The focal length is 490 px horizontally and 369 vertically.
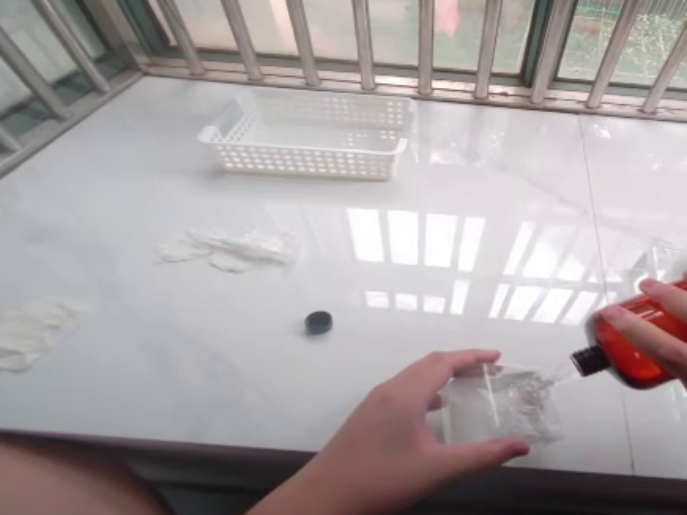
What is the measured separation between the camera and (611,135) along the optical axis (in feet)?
2.481

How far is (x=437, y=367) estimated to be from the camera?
382mm

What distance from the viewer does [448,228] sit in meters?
1.231

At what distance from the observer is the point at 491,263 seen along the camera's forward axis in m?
1.552

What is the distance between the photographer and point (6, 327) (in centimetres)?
60.3

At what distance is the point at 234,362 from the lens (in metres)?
0.540

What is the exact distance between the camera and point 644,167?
0.830m

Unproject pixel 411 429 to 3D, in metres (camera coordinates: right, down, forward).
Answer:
(0.052, 0.149, 0.363)

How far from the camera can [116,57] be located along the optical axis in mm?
902

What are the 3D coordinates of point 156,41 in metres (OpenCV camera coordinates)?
(-0.324, -0.512, 0.908)

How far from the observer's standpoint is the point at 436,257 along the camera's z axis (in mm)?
1383
